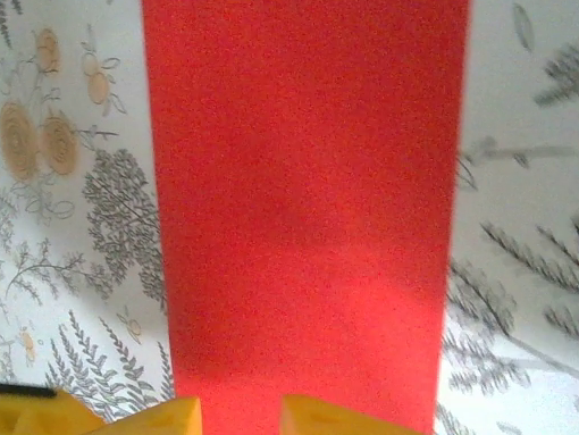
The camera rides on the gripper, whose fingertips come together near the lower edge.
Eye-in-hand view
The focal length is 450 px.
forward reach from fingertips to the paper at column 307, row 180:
0.052 m
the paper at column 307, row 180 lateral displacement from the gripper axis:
0.019 m to the right
